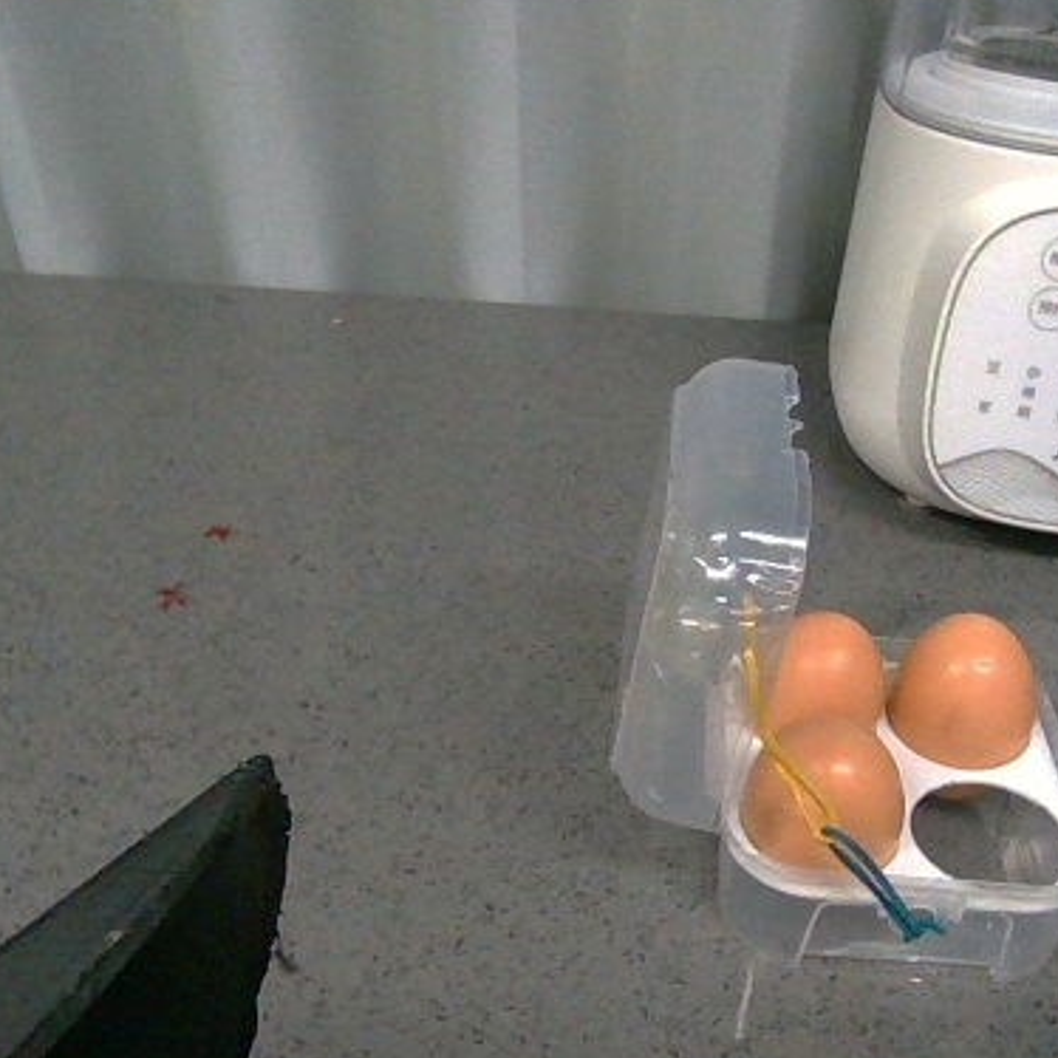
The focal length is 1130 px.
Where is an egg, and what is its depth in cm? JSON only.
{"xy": [963, 702], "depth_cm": 31.9}
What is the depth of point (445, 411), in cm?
58.5
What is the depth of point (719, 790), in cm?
28.2
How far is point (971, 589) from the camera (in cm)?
46.3
